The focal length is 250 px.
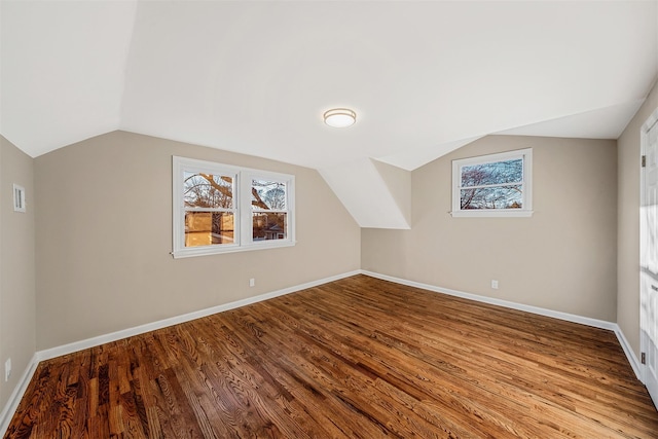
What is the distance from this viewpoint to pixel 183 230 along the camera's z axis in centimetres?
317

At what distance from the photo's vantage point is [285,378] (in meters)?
2.06

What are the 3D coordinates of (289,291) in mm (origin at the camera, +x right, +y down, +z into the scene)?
(-692, 1259, 4316)

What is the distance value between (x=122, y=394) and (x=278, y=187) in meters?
3.14

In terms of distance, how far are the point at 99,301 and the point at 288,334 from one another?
201 centimetres

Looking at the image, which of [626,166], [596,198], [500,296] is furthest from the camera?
[500,296]

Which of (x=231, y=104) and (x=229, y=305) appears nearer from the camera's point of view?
(x=231, y=104)

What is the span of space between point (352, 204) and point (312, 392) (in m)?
3.63

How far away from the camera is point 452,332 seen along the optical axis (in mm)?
2889

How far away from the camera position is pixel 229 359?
235 centimetres

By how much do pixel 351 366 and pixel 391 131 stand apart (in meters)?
2.46

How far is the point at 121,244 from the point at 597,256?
5539mm

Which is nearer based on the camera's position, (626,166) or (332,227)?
(626,166)

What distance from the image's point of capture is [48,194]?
233 centimetres

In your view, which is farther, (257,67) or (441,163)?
(441,163)

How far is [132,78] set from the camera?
1759 mm

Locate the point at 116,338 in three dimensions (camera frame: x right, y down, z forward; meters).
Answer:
(-2.29, 1.28, 2.66)

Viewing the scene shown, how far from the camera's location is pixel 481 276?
3889 mm

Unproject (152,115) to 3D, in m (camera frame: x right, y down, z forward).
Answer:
(-1.69, -0.99, 2.36)

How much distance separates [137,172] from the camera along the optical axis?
2.82 metres

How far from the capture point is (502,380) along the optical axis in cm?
204

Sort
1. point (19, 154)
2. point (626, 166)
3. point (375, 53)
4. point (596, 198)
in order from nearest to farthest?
point (375, 53) < point (19, 154) < point (626, 166) < point (596, 198)

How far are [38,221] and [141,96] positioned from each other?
157 cm
